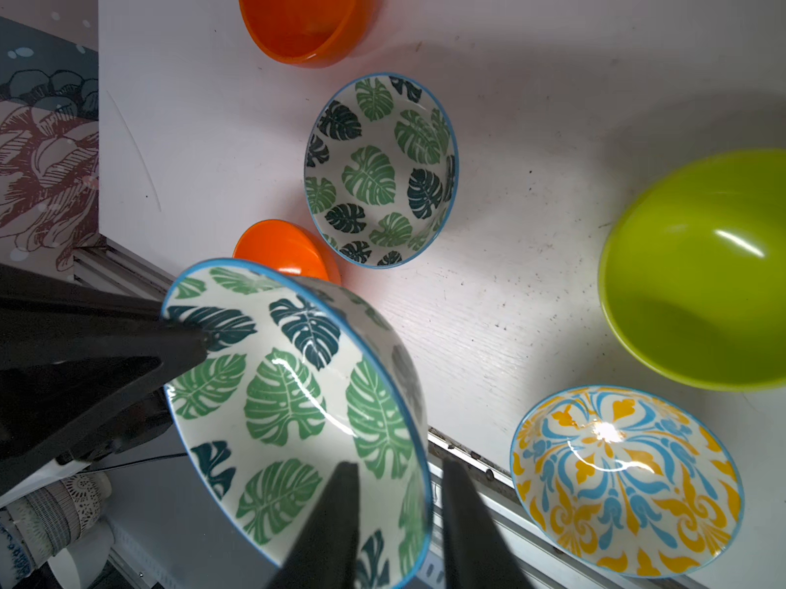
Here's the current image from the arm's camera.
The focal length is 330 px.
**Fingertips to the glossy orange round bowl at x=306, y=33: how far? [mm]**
About 300 millimeters.

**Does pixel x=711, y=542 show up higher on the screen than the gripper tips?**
No.

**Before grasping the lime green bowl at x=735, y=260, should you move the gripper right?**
Yes.

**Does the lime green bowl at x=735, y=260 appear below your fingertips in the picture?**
No.

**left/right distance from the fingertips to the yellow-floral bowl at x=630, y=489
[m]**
Right 0.168 meters.

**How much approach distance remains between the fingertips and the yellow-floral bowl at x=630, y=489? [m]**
About 0.094 meters.

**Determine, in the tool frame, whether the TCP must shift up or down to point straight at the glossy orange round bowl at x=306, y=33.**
Up.

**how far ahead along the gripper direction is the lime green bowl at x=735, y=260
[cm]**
About 11.9 centimeters.

